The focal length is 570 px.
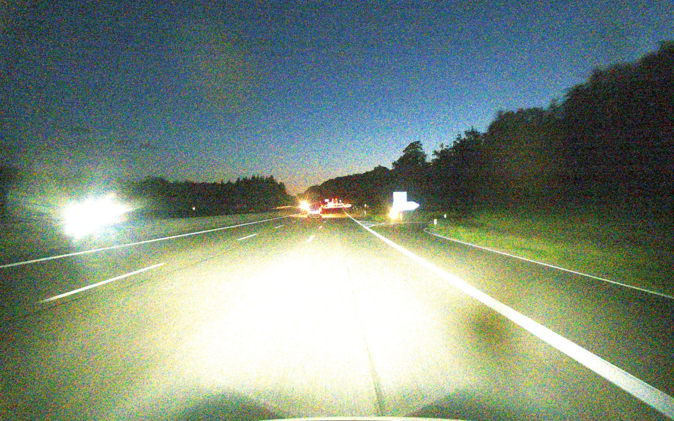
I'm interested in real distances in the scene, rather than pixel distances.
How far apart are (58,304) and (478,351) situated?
259 inches

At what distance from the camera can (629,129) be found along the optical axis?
28055 millimetres

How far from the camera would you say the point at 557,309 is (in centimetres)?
898

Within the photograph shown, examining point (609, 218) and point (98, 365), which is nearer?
point (98, 365)

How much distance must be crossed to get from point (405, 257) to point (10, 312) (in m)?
12.4

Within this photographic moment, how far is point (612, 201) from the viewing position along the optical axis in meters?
24.7

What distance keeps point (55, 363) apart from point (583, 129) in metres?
28.5

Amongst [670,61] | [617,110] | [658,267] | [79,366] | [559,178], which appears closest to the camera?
[79,366]

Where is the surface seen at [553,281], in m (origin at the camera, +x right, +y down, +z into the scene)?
(4.66, 1.57, 12.51)

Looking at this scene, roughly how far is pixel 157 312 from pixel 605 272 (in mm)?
10894

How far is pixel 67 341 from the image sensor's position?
6.40m

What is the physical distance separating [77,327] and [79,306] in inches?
73.8

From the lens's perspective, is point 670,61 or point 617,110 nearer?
point 670,61

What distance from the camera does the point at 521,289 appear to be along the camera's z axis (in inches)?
440

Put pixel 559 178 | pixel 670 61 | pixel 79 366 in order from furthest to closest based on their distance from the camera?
pixel 559 178
pixel 670 61
pixel 79 366

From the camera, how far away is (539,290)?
11.1 metres

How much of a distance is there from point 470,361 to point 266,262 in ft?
36.4

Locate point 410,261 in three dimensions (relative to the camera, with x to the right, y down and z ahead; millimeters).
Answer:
(2051, 1569, 17149)

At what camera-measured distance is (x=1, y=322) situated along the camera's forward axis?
7.42m

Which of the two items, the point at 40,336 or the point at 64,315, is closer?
the point at 40,336

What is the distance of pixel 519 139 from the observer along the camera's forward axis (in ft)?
155

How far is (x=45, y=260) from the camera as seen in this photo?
16290 millimetres

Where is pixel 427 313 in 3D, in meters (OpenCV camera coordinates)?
(1.27, 1.52, 8.47)
